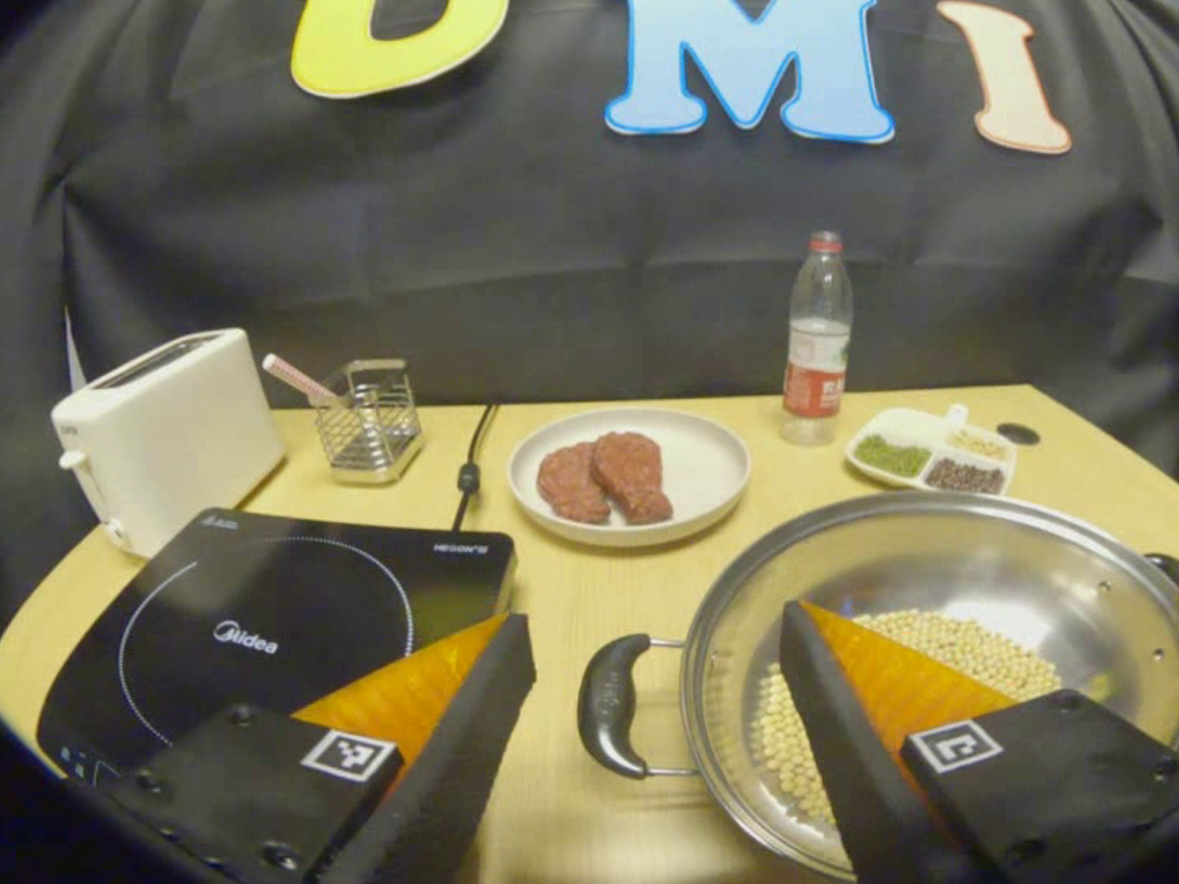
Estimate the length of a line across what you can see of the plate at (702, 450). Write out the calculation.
Physical size ~ 21.7 cm
Opposite edges: (508, 477), (748, 477)
Size in the image = 748 - 508 = 240 px
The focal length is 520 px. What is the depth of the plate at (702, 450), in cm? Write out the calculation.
Depth = focal length * physical size / size in the image = 520 * 21.7 / 240 = 47.0 cm
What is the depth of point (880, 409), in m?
0.611
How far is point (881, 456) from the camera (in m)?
0.473
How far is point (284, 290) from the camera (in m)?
0.567
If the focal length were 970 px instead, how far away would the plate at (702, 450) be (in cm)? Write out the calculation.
Depth = focal length * physical size / size in the image = 970 * 21.7 / 240 = 87.7 cm
